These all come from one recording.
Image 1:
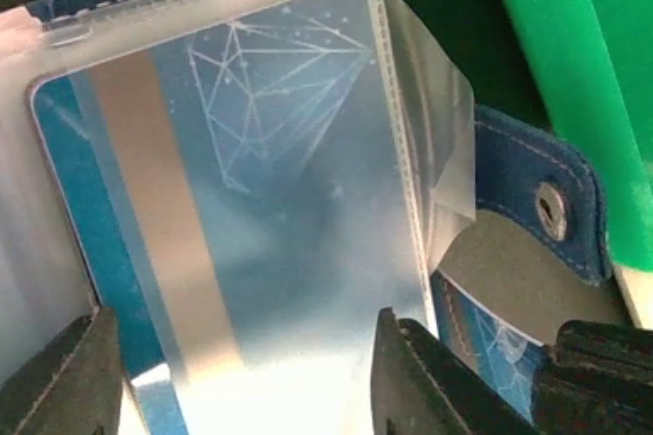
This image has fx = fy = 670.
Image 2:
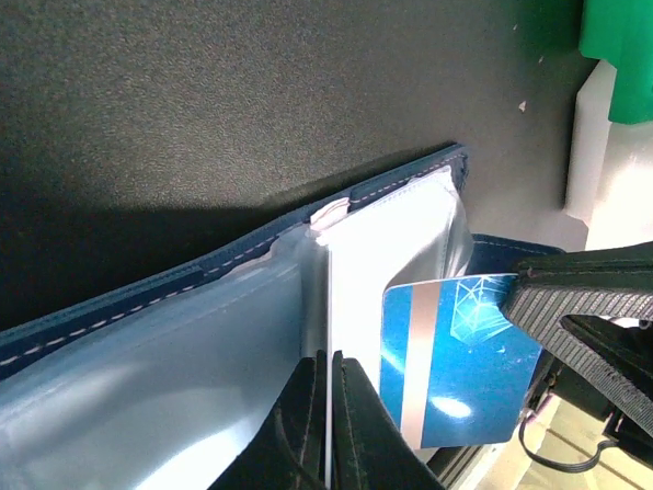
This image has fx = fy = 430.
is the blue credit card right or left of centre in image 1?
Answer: Left.
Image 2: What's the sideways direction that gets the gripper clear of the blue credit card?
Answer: Left.
